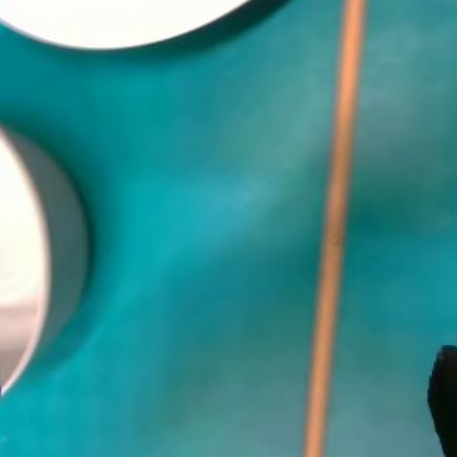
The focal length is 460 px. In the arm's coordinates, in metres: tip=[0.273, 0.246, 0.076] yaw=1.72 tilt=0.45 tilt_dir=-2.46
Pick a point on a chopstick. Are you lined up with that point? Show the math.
Chopstick: pixel (331, 291)
Where the gripper would land: (263, 286)
Error right in the image ≈ 0.026 m
Error up in the image ≈ -0.001 m
Image right, in the arm's axes = (cos(yaw), sin(yaw)) = (cos(1.72), sin(1.72)) = (-0.149, 0.989)
Image up, in the arm's axes = (-sin(yaw), cos(yaw)) = (-0.989, -0.149)
Move = error right × image right + error up × image up = 0.026 × (-0.149, 0.989) + (-0.001) × (-0.989, -0.149) = (-0.003, 0.026) m
Target = tip + move = (0.273, 0.246) + (-0.003, 0.026) = (0.270, 0.272) m
Length of the move = √((-0.003)² + 0.026²) = 0.026 m
Lined up (within 0.02 m)? 0.026 ≥ 0.02, so no
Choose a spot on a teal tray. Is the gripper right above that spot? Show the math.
Teal tray: pixel (182, 123)
Where the gripper would land: (263, 286)
Error right in the image ≈ -0.032 m
Error up in the image ≈ 0.062 m
Image right, in the arm's axes = (cos(yaw), sin(yaw)) = (cos(1.72), sin(1.72)) = (-0.149, 0.989)
Image up, in the arm's axes = (-sin(yaw), cos(yaw)) = (-0.989, -0.149)
Move = error right × image right + error up × image up = -0.032 × (-0.149, 0.989) + 0.062 × (-0.989, -0.149) = (-0.057, -0.041) m
Target = tip + move = (0.273, 0.246) + (-0.057, -0.041) = (0.216, 0.205) m
Length of the move = √((-0.057)² + (-0.041)²) = 0.070 m
Lined up (within 0.02 m)? 0.070 ≥ 0.02, so no
